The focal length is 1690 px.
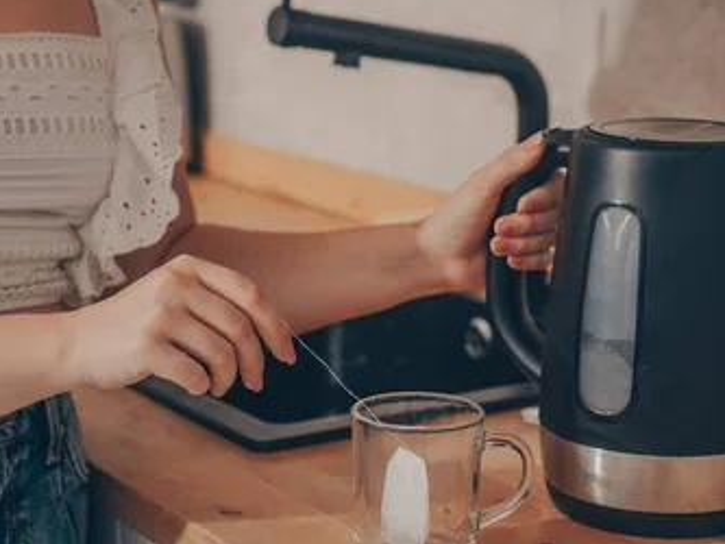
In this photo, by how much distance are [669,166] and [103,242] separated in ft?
1.49

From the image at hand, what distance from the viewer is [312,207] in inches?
84.9

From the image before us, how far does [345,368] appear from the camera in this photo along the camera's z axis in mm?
1714

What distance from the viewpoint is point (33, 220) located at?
1.27m

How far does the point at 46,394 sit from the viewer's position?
1124mm

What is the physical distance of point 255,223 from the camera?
6.71 feet

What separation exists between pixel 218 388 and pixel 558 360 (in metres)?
0.22

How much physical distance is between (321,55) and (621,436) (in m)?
1.13

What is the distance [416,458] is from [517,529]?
11cm

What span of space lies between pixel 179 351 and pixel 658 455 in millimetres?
311

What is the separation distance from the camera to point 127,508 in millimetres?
1241

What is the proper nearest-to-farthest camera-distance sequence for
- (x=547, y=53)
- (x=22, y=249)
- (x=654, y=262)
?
(x=654, y=262)
(x=22, y=249)
(x=547, y=53)

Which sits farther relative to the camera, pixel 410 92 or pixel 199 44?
pixel 199 44

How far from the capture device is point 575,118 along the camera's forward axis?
1724mm

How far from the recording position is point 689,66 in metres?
1.58

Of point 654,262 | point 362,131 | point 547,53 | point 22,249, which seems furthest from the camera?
point 362,131

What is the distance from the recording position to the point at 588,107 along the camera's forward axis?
5.59ft

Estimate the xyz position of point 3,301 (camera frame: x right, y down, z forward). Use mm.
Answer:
(-260, 21, 1247)

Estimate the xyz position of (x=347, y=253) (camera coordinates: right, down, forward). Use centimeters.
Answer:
(-1, -2, 139)

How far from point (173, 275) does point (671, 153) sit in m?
0.32

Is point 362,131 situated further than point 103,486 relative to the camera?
Yes

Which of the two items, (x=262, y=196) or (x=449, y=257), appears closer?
(x=449, y=257)

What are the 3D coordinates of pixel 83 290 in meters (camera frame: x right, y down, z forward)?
(-0.21, 0.01, 1.29)
